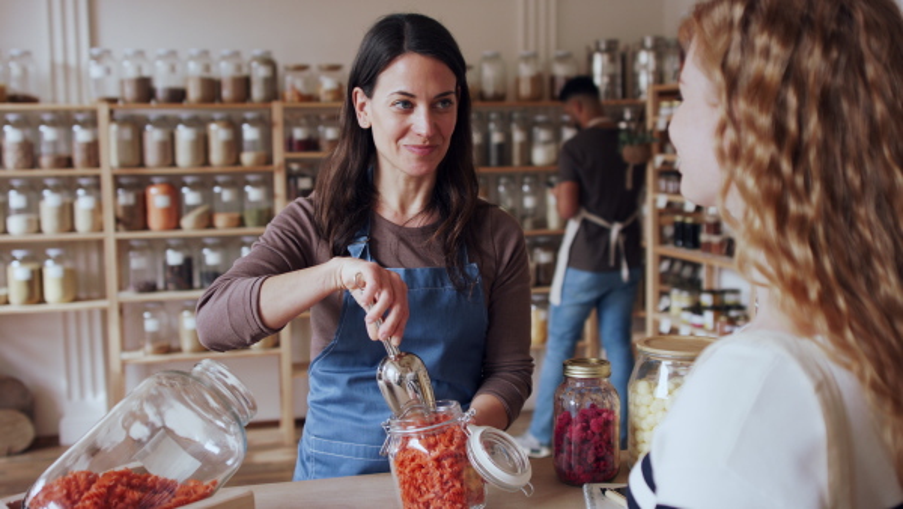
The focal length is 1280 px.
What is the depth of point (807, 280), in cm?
119.5
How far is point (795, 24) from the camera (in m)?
1.19
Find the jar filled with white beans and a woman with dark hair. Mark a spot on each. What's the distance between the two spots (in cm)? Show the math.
Jar filled with white beans: pixel (656, 384), depth ≈ 169.3 cm
Woman with dark hair: pixel (392, 258), depth ≈ 195.5 cm
Offset across the image ≈ 40.0 cm
Depth offset = 195.5 − 169.3 = 26.2 cm
Total distance = √(offset across the image² + depth offset²) = √(40.0² + 26.2²) = 47.8 cm
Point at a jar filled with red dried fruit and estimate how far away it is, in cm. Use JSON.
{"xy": [586, 423], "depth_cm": 170.4}
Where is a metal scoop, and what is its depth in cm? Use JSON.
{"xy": [402, 375], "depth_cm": 164.3}
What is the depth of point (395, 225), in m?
1.97
